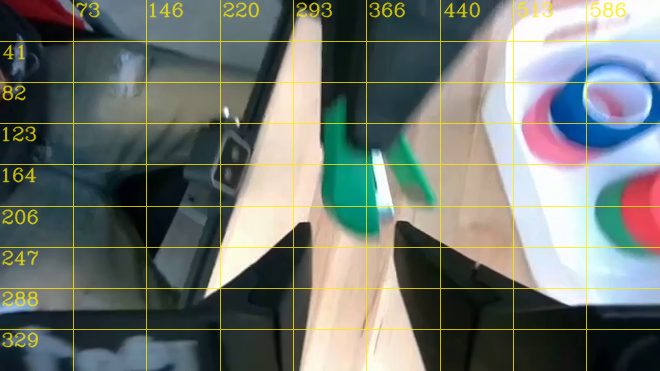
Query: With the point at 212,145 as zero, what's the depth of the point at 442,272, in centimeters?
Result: approx. -18.2 centimeters
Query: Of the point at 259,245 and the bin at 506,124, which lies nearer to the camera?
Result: the bin at 506,124
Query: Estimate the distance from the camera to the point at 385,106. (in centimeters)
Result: approx. 7.3 centimeters
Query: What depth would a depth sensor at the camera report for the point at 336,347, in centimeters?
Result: approx. 25.3 centimeters
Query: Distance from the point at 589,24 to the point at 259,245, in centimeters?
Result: approx. 30.4 centimeters
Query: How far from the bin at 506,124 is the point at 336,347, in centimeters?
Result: approx. 20.7 centimeters
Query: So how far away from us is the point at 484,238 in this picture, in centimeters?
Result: approx. 26.3 centimeters
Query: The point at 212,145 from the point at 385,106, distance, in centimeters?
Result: approx. 20.7 centimeters
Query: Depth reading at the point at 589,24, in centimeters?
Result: approx. 24.3 centimeters
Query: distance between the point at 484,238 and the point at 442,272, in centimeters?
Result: approx. 21.7 centimeters
